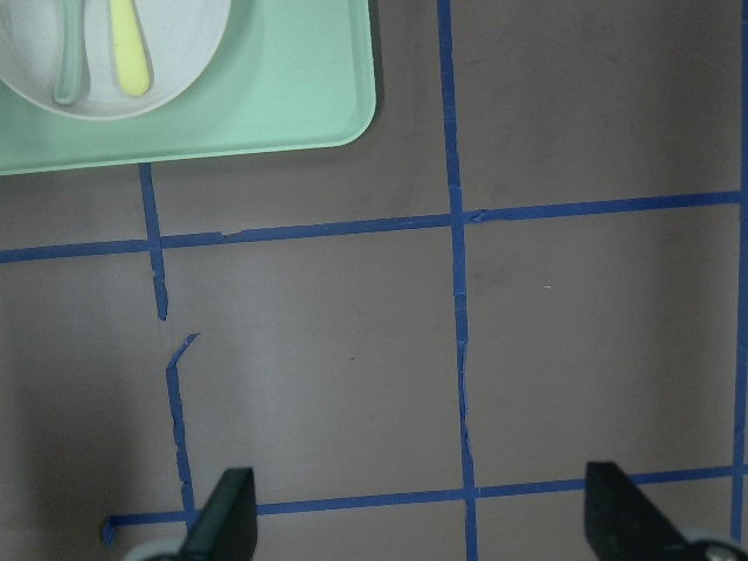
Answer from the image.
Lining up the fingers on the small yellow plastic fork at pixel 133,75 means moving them 196 mm to the left and 186 mm up.
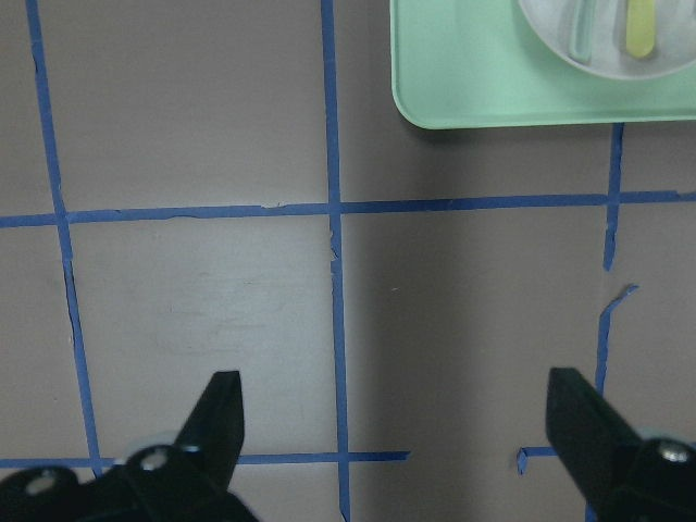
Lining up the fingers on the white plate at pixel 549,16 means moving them 137 mm to the right and 178 mm up.
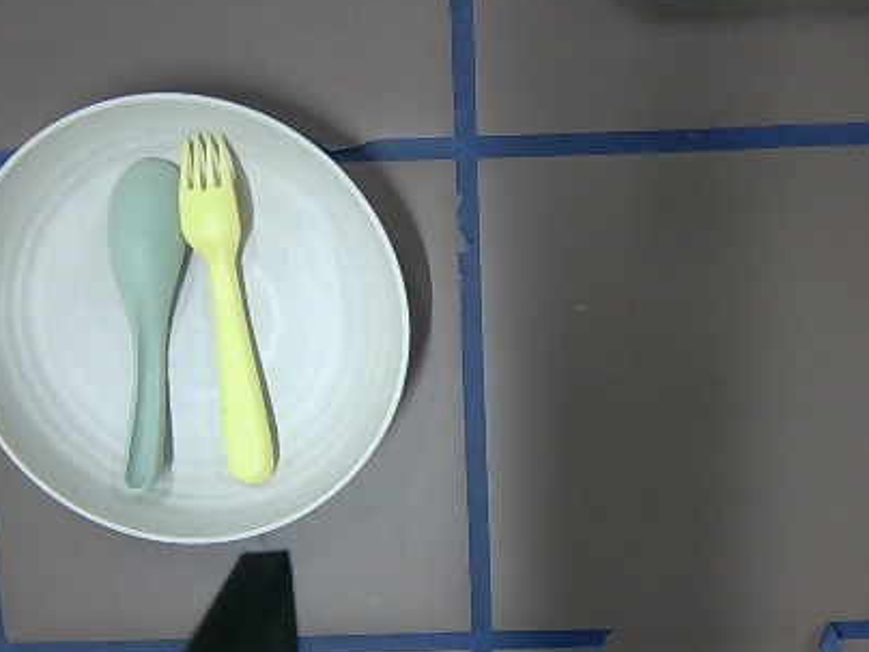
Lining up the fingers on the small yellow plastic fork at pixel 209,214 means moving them 154 mm to the left and 30 mm up.
